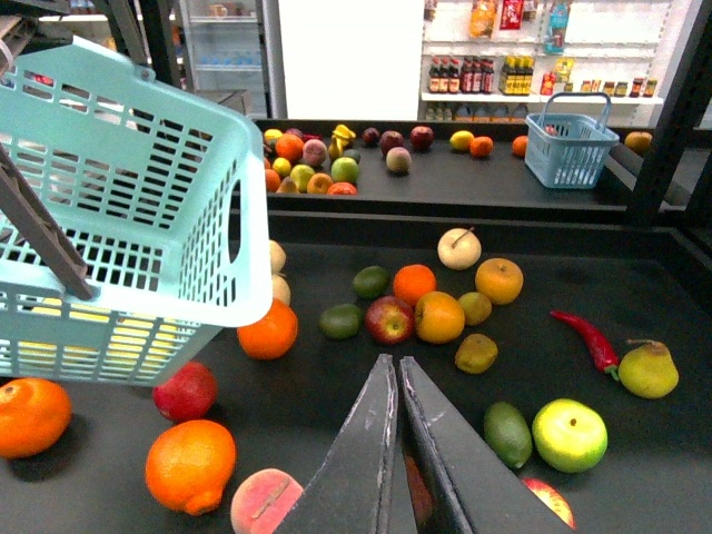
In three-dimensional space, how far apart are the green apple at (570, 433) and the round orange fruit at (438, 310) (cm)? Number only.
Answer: 26.5
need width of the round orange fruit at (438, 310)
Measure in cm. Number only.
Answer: 8.0
